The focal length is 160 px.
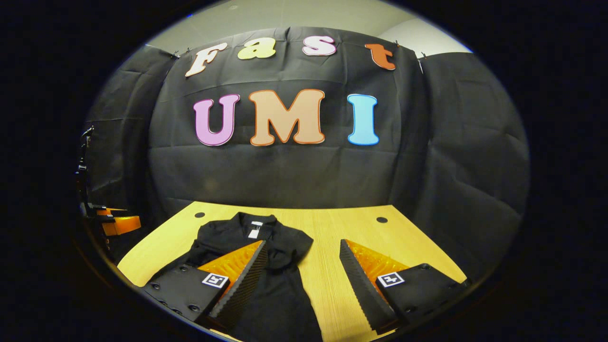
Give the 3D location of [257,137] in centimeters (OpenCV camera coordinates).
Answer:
(-20.8, -27.2, 71.2)

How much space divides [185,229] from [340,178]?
2.562ft

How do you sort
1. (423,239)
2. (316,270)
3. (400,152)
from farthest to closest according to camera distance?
(400,152) > (423,239) > (316,270)

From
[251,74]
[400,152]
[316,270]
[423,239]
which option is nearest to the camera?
[316,270]

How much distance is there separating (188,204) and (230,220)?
0.45 meters

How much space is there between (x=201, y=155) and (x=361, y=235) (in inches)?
34.56

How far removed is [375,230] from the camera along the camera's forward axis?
564mm

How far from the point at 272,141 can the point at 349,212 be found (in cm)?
54.1

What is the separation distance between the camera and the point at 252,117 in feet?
2.20

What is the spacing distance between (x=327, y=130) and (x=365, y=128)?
19.3 cm

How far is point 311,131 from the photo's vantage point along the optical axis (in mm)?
707

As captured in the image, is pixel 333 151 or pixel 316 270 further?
pixel 333 151

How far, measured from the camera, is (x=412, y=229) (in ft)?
1.72

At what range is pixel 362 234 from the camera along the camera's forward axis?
1.766 feet

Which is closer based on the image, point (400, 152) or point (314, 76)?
point (314, 76)

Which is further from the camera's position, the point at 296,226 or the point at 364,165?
the point at 364,165

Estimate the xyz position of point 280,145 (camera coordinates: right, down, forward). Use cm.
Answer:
(-9.8, -22.4, 72.8)

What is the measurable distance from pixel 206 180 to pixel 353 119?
0.86 m

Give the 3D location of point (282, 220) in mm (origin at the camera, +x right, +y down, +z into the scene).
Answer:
(-76, 165, 651)

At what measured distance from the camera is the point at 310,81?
0.61 m

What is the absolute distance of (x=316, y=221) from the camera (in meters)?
0.66

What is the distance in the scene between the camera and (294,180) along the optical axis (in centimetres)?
78.9

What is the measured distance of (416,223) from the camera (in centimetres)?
87.5
